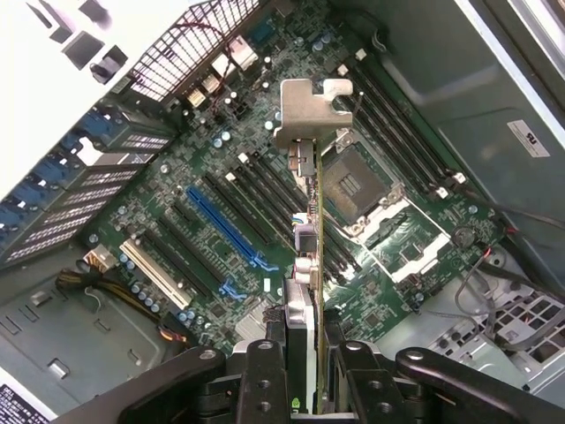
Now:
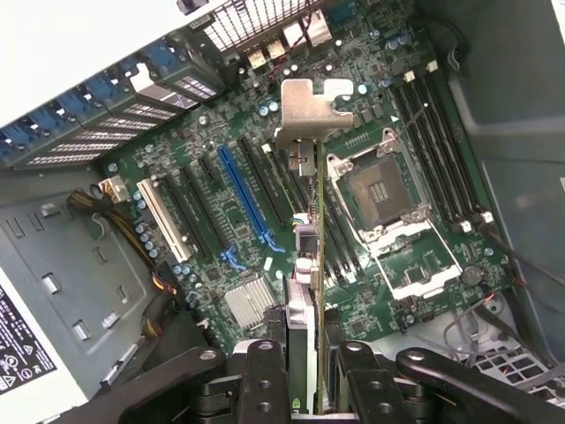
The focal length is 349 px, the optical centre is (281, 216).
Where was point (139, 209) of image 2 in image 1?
[130, 270]
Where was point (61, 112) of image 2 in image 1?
[22, 205]
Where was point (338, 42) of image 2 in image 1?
[267, 59]
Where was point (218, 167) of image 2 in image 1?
[192, 208]
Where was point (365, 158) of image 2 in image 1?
[326, 157]
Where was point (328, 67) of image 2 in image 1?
[265, 84]
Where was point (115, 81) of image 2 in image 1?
[63, 161]
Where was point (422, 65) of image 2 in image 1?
[352, 56]
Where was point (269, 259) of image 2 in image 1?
[267, 280]
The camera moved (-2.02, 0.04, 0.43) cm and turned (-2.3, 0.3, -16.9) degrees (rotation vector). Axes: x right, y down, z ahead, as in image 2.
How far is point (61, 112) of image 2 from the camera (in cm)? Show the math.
Same point in image 1: (22, 205)
Lens distortion: small
With the camera's turn undone = (22, 205) rotated by (2.3, -0.3, 16.9) degrees = (34, 115)
Disparity in x = 34 - 61 = -27 px
Pixels from centre = 34 - 281 = -247 px
Depth = (focal length * move right - pixels from centre * move ahead) / disparity = (349 * (-2.02) - (-247) * 0.43) / (-27) = (-704.98 - (-106.21)) / (-27) = -598.77 / (-27) = 22.2 cm
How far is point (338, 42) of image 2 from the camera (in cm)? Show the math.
Same point in image 1: (267, 59)
Lens distortion: small
With the camera's turn undone = (267, 59) rotated by (2.3, -0.3, 16.9) degrees = (314, 45)
Disparity in x = 314 - 338 = -24 px
Pixels from centre = 314 - 281 = 33 px
Depth = (focal length * move right - pixels from centre * move ahead) / disparity = (349 * (-2.02) - 33 * 0.43) / (-24) = (-704.98 - 14.19) / (-24) = -719.17 / (-24) = 30.0 cm
